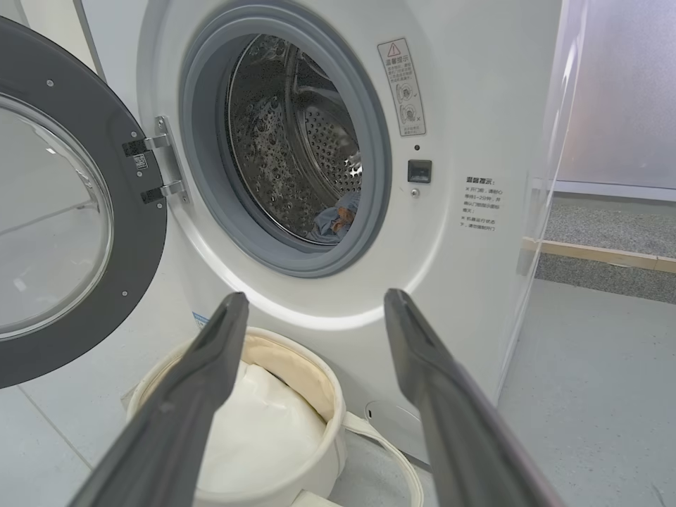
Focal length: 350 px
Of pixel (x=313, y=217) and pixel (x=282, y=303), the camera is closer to pixel (x=282, y=303).
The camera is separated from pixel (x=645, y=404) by six hundred forty-nine millimetres.
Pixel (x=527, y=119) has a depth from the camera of two hundred sixty-seven millimetres.
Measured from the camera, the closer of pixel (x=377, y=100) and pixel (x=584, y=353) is pixel (x=377, y=100).
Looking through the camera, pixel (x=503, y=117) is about two hundred seventy-five millimetres away.
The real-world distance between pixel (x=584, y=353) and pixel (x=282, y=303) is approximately six hundred sixty-nine millimetres.
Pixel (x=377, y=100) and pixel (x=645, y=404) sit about seven hundred forty-nine millimetres from each other.
